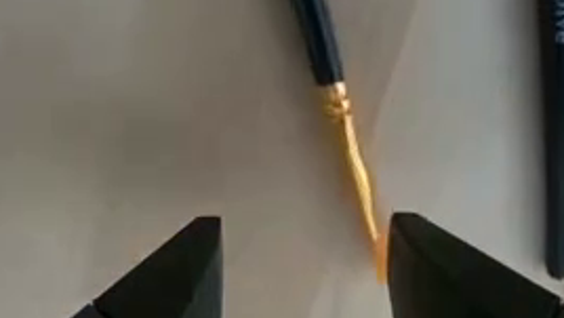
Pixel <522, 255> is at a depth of 5.7 inches.
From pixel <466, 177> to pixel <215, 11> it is 2.3 inches.
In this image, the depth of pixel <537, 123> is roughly 5.3 inches.
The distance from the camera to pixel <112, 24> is 4.4 inches.
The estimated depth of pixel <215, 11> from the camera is 4.5 inches.
